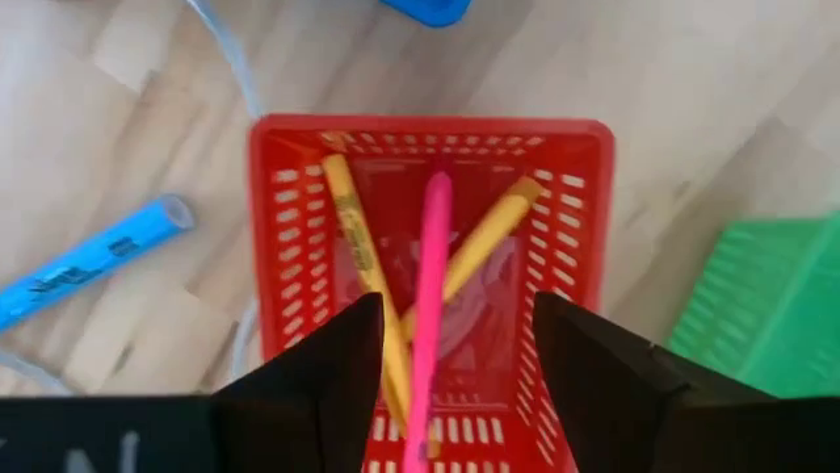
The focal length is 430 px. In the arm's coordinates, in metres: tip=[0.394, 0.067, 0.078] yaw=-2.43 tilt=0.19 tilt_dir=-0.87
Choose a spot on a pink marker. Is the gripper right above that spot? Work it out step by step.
Pink marker: pixel (431, 302)
Going straight down, the gripper lands at: (448, 261)
Offset right in the picture ≈ -0.008 m
Offset up in the picture ≈ -0.015 m
Picture right, in the arm's axes = (cos(yaw), sin(yaw)) = (cos(-2.43), sin(-2.43)) = (-0.757, -0.653)
Picture up, in the arm's axes = (-sin(yaw), cos(yaw)) = (0.653, -0.757)
Move = offset right × picture right + offset up × picture up = -0.008 × (-0.757, -0.653) + (-0.015) × (0.653, -0.757) = (-0.004, 0.017) m
Goal = tip + move = (0.394, 0.067) + (-0.004, 0.017) = (0.390, 0.084) m
Distance to move = √((-0.004)² + 0.017²) = 0.017 m
Lined up (within 0.02 m)? 0.017 < 0.02, so yes
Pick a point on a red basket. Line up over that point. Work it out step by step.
Red basket: pixel (391, 200)
Going straight down, the gripper lands at: (448, 261)
Offset right in the picture ≈ -0.024 m
Offset up in the picture ≈ 0.024 m
Picture right, in the arm's axes = (cos(yaw), sin(yaw)) = (cos(-2.43), sin(-2.43)) = (-0.757, -0.653)
Picture up, in the arm's axes = (-sin(yaw), cos(yaw)) = (0.653, -0.757)
Move = offset right × picture right + offset up × picture up = -0.024 × (-0.757, -0.653) + 0.024 × (0.653, -0.757) = (0.034, -0.002) m
Goal = tip + move = (0.394, 0.067) + (0.034, -0.002) = (0.428, 0.065) m
Distance to move = √(0.034² + (-0.002)²) = 0.034 m
Lined up already (within 0.02 m)? 0.034 ≥ 0.02, so no
